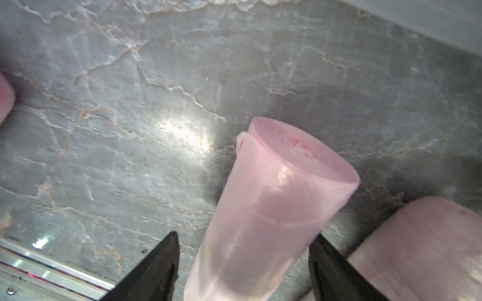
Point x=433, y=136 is 0.000 m above the work surface.
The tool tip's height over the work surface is 0.023 m.
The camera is 0.092 m above the work surface.
